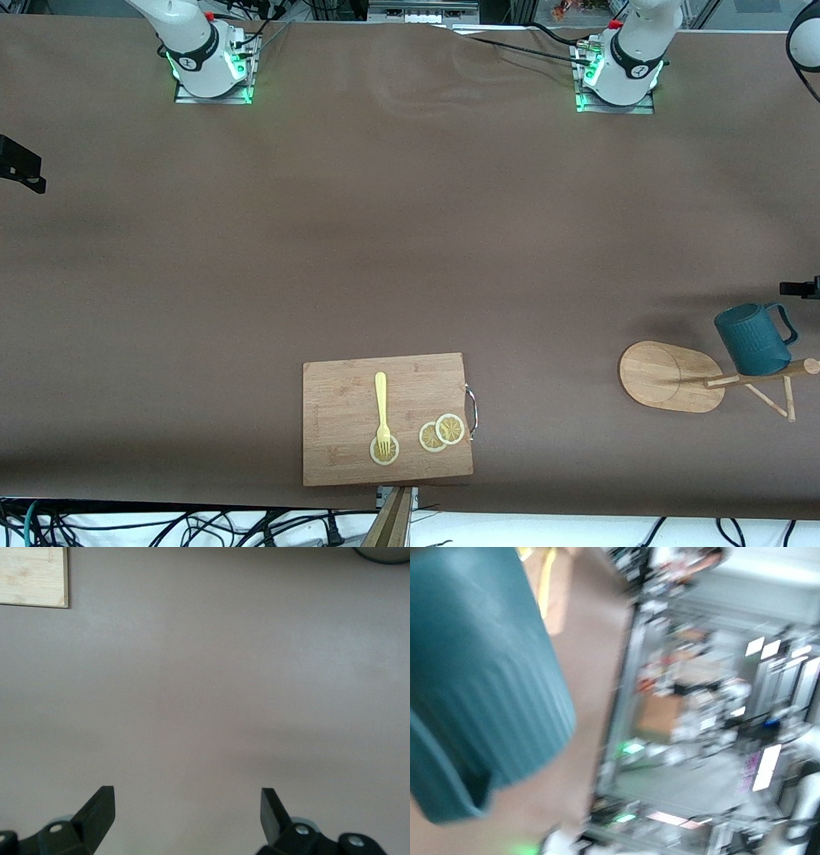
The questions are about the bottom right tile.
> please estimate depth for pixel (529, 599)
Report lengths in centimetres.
It's roughly 15.1 centimeters from the lens.
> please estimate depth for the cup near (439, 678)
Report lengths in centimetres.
It's roughly 12.8 centimeters from the lens.
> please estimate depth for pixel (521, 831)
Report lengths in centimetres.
It's roughly 96.2 centimeters from the lens.
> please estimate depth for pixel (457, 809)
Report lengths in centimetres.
It's roughly 13.0 centimeters from the lens.
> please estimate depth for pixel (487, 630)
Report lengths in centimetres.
It's roughly 13.2 centimeters from the lens.
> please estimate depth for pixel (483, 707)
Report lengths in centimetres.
It's roughly 13.6 centimeters from the lens.
